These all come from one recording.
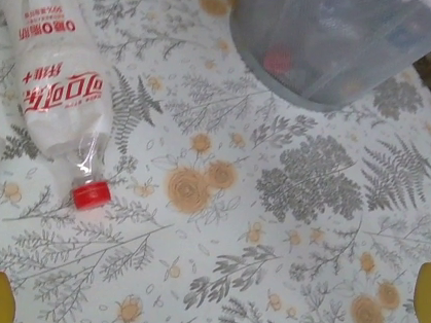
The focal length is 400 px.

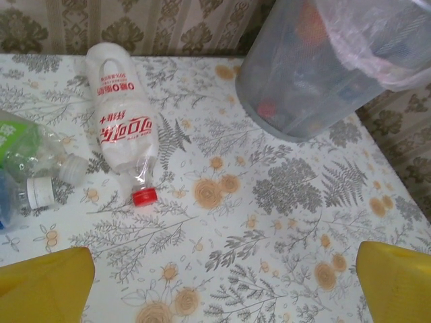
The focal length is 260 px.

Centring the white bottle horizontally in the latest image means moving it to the right.
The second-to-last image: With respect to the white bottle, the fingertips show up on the right side of the frame.
